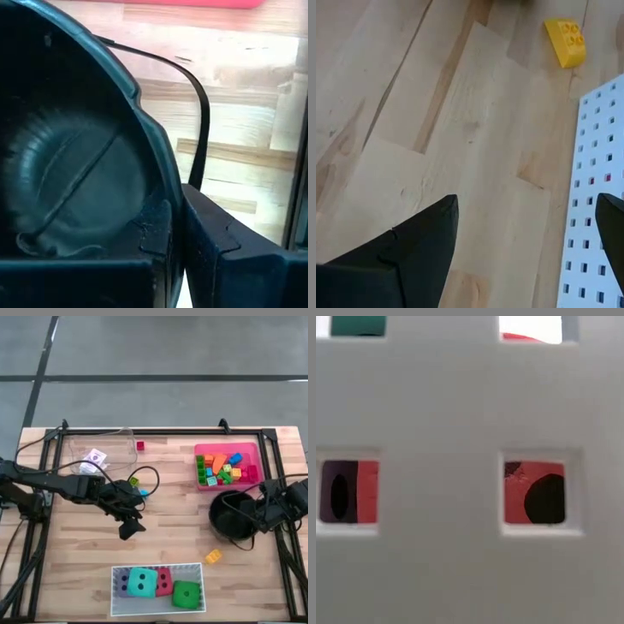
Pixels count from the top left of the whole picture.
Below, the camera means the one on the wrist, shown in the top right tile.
[INFO] the yellow block seen at (565, 43) vertical misalignment, end effector frame: Up: 2.7 inches
[INFO] gripper approach offset of the yellow block seen at (565, 43): 9.8 inches
[INFO] the yellow block seen at (565, 43) left-right relation to gripper: Right
